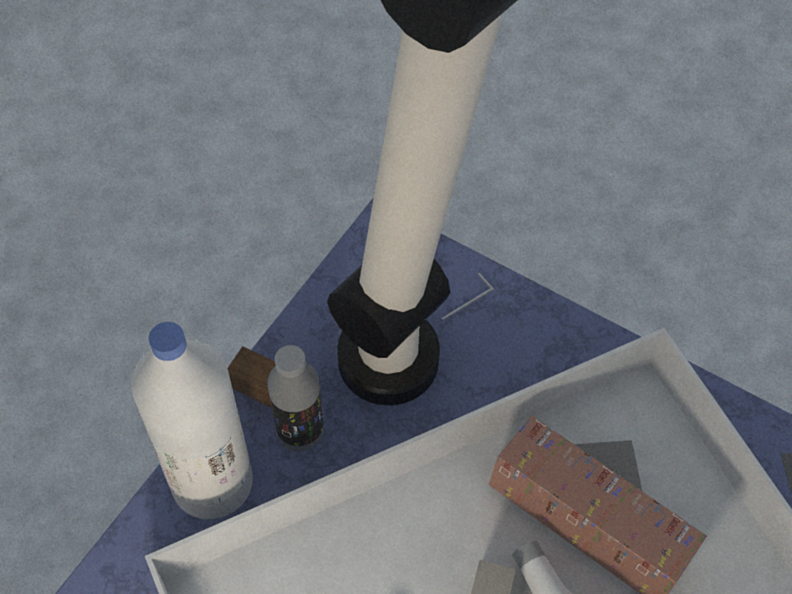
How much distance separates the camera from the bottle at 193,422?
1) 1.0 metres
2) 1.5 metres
1) 1.0 metres

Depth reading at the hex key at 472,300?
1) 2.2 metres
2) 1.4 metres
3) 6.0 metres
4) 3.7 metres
2) 1.4 metres

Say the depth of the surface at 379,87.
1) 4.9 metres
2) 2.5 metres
2) 2.5 metres

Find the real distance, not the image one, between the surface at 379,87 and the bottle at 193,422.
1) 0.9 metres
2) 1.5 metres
2) 1.5 metres

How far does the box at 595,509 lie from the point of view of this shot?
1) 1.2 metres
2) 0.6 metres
1) 1.2 metres

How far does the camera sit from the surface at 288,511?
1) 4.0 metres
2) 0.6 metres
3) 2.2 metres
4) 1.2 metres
4) 1.2 metres

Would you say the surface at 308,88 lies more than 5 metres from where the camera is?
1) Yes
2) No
2) No

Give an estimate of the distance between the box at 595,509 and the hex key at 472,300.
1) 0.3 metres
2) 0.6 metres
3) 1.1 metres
1) 0.3 metres

